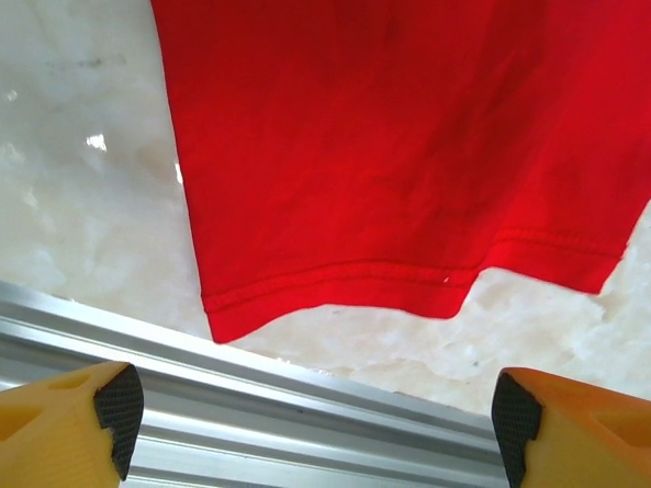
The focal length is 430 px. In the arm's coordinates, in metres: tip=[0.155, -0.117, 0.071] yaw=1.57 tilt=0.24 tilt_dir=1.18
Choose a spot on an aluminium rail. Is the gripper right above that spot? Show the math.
Aluminium rail: at (244, 373)
Spot straight below the gripper: (280, 254)
Error right in the image ≈ -0.016 m
Error up in the image ≈ -0.062 m
Image right, in the arm's axes = (cos(yaw), sin(yaw)) = (cos(1.57), sin(1.57)) = (0.001, 1.000)
Image up, in the arm's axes = (-sin(yaw), cos(yaw)) = (-1.000, 0.001)
Move = error right × image right + error up × image up = -0.016 × (0.001, 1.000) + (-0.062) × (-1.000, 0.001) = (0.062, -0.016) m
New position = tip + move = (0.155, -0.117) + (0.062, -0.016) = (0.217, -0.133) m
Distance to move = √(0.062² + (-0.016)²) = 0.064 m
Lined up (within 0.02 m)? 0.064 ≥ 0.02, so no
